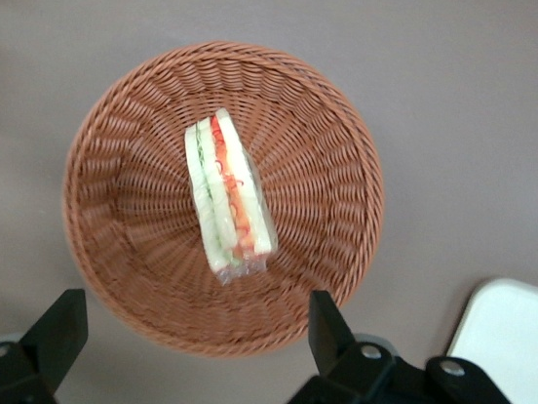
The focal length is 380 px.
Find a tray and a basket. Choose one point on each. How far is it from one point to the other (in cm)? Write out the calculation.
Tray: pixel (504, 341), depth ≈ 41.8 cm
Basket: pixel (133, 130), depth ≈ 37.3 cm
Offset in the image plane ≈ 46.1 cm
Depth offset = 41.8 - 37.3 = 4.5 cm
Straight-line distance = √(offset in the image plane² + depth offset²) = √(46.1² + 4.5²) = 46.3 cm
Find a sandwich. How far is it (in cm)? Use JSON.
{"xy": [228, 196], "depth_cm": 29.4}
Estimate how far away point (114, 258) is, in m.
0.38
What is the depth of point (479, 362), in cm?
42.1
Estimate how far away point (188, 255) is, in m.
0.39
